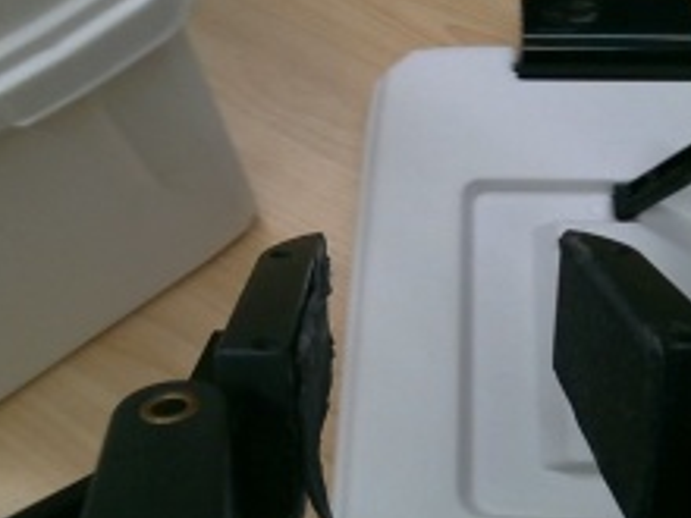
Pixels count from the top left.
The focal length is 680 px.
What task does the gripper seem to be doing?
It seems to be reaching with open, empty fingers over the white panel, perhaps to handle one of the black parts, though the exact task isn't clear.
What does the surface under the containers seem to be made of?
It seems to be made of light-coloured wood or a wood-look laminate.
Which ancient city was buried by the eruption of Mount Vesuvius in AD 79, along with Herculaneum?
Pompeii
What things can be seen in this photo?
There are two black gripper fingers, a pale plastic container, a flat white panel with black parts on it, and a wood-grain surface.
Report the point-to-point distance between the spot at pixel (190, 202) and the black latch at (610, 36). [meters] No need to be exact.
about 0.16 m
